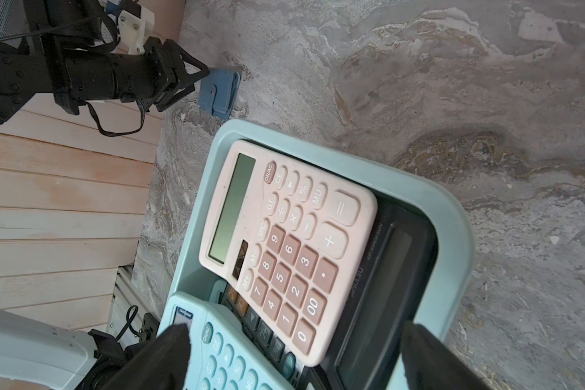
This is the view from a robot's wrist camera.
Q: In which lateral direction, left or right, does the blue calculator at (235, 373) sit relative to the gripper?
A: left
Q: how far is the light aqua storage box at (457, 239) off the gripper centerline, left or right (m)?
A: right: 0.070
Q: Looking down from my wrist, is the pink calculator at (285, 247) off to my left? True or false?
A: True.
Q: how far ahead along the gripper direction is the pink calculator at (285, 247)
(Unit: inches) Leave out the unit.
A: 3.9
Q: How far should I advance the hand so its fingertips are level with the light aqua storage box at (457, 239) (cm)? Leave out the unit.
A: 3.4
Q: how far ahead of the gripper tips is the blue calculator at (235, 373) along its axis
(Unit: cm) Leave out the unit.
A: 6.5
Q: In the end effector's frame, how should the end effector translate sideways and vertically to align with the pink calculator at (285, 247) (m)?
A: left: 0.010 / down: 0.041
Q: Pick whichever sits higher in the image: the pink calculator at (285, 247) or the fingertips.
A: The pink calculator at (285, 247).
